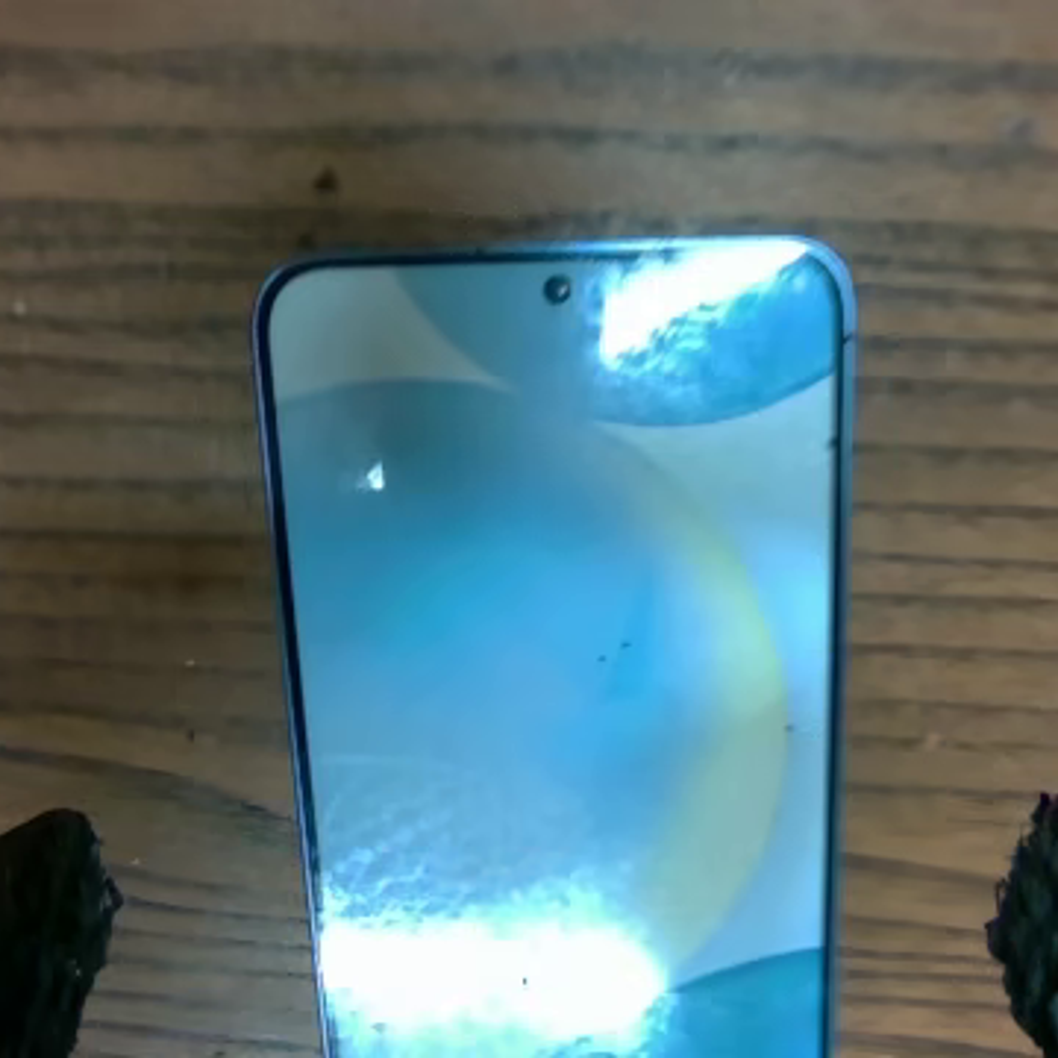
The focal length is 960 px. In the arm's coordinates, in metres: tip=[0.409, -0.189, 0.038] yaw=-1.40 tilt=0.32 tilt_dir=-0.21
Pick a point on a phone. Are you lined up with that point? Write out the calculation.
Phone: pixel (553, 412)
Where the gripper would land: (534, 741)
Gap right in the image ≈ 0.002 m
Gap up in the image ≈ 0.044 m
Image right, in the arm's axes = (cos(yaw), sin(yaw)) = (cos(-1.40), sin(-1.40)) = (0.170, -0.985)
Image up, in the arm's axes = (-sin(yaw), cos(yaw)) = (0.985, 0.170)
Move = gap right × image right + gap up × image up = 0.002 × (0.170, -0.985) + 0.044 × (0.985, 0.170) = (0.044, 0.006) m
New position = tip + move = (0.409, -0.189) + (0.044, 0.006) = (0.453, -0.183) m
Distance to move = √(0.044² + 0.006²) = 0.044 m
Lined up (within 0.02 m)? 0.044 ≥ 0.02, so no
